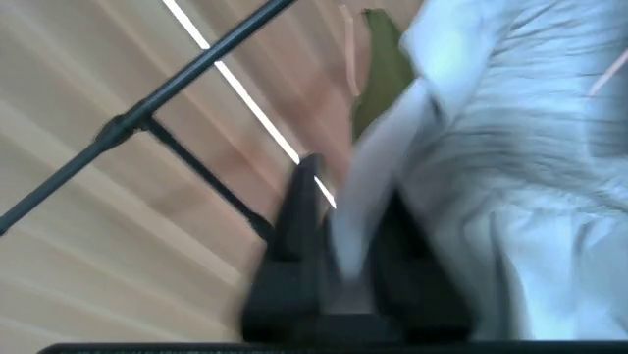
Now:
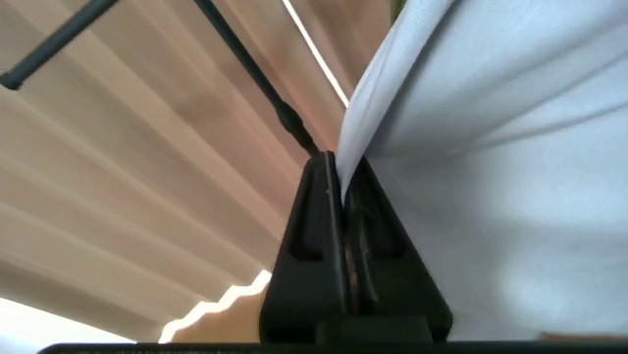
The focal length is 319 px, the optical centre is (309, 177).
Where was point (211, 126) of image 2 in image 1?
[187, 215]
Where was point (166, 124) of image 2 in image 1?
[143, 218]
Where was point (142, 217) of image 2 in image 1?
[121, 305]
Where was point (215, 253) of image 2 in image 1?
[197, 331]
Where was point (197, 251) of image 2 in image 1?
[179, 331]
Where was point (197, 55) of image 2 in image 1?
[172, 156]
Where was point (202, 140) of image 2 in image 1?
[179, 228]
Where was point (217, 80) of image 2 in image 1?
[191, 175]
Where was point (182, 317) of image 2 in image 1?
out of view
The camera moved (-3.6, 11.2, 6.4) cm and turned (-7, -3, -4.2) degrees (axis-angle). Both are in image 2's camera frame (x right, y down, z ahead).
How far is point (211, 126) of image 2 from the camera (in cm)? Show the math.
In image 1: (187, 215)
Lens distortion: small
With the camera's turn undone = (187, 215) rotated by (7, 3, 4.2) degrees = (205, 167)
Disparity in y = 167 - 126 = 41 px
Pixels from centre = 167 - 177 = -10 px
Depth = (focal length * move down - pixels from centre * move ahead) / disparity = (319 * 11.2 - (-10) * 6.4) / 41 = (3572.8 - (-64)) / 41 = 3636.8 / 41 = 88.7 cm
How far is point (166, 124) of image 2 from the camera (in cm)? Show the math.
In image 1: (143, 218)
Lens distortion: small
With the camera's turn undone = (143, 218) rotated by (7, 3, 4.2) degrees = (164, 167)
Disparity in y = 167 - 124 = 43 px
Pixels from centre = 167 - 177 = -10 px
Depth = (focal length * move down - pixels from centre * move ahead) / disparity = (319 * 11.2 - (-10) * 6.4) / 43 = (3572.8 - (-64)) / 43 = 3636.8 / 43 = 84.6 cm
